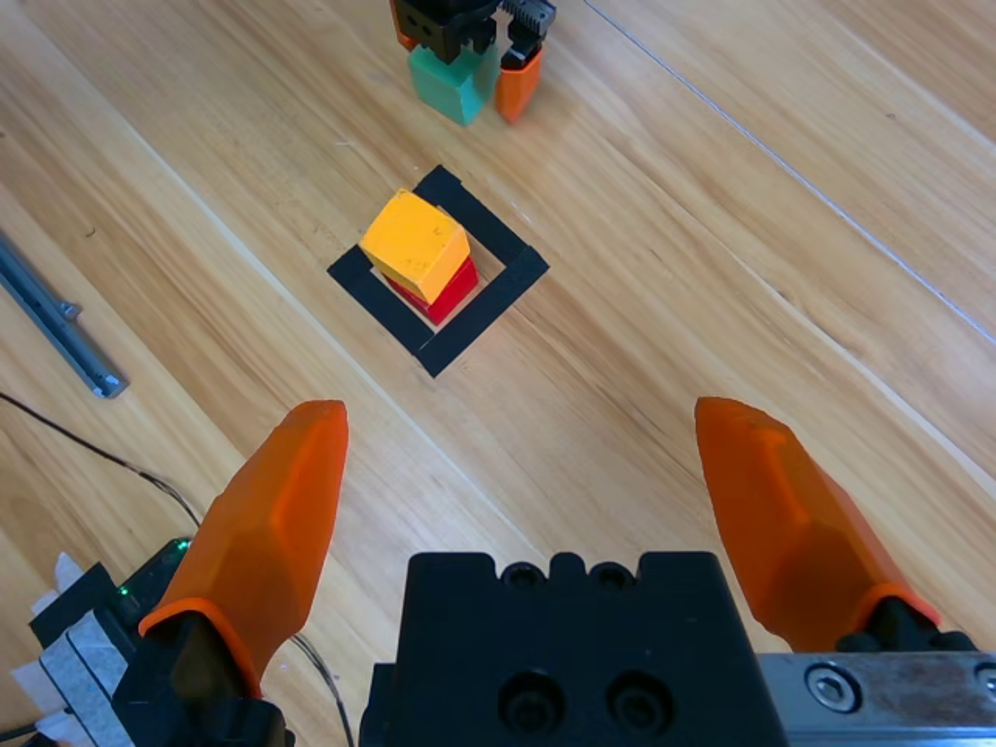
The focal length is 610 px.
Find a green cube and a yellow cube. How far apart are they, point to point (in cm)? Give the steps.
Green cube: at (458, 89), depth ≈ 36.9 cm
Yellow cube: at (416, 245), depth ≈ 31.2 cm
Gap in the image plane ≈ 11.0 cm
Depth gap = 36.9 − 31.2 = 5.7 cm
Distance = √(gap in the image plane² + depth gap²) = √(11.0² + 5.7²) = 12.4 cm
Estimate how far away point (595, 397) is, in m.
0.38
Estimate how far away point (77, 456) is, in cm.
38.6
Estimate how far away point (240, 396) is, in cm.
38.7
